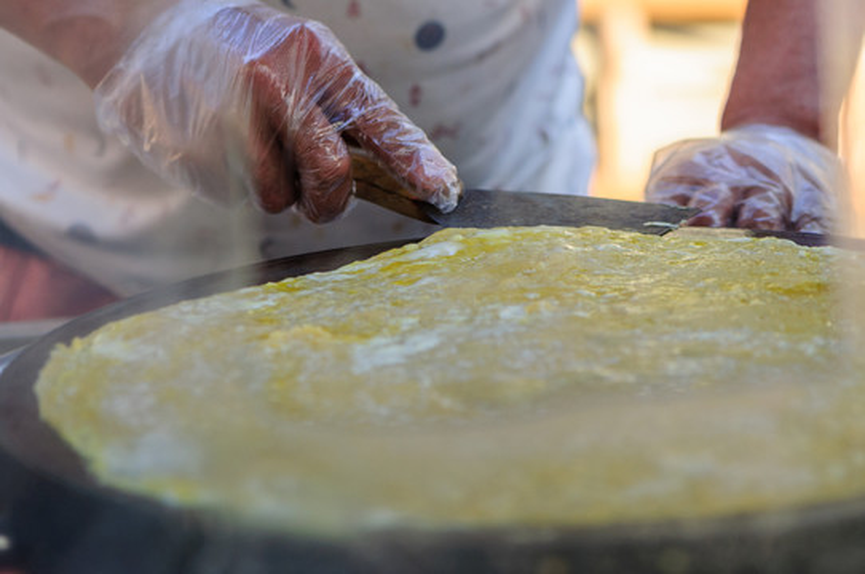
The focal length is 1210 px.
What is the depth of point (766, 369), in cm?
44.8
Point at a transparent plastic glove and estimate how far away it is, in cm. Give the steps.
Position in the image: (752, 179)
Opposite edges: (651, 172), (843, 185)
Apparent span = √((843 - 651)² + (185 - 172)²) = 192 px
Real span ≈ 11.5 cm
Distance = focal length · real span / apparent span = 1210 · 11.5 / 192 = 72.5 cm
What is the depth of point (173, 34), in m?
0.613
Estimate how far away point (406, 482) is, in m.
0.404
